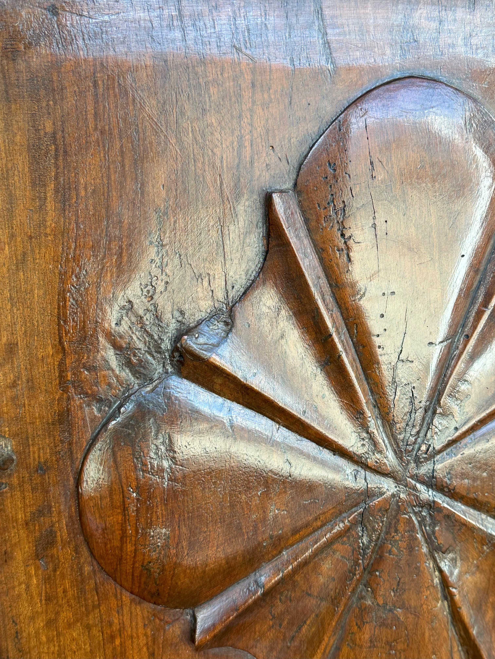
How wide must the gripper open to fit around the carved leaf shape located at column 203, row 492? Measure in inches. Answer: 3.1 inches
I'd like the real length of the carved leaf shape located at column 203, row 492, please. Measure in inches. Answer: 4.4 inches
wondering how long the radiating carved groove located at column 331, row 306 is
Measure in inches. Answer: 4.6 inches
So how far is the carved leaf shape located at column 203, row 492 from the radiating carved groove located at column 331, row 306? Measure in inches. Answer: 3.3 inches
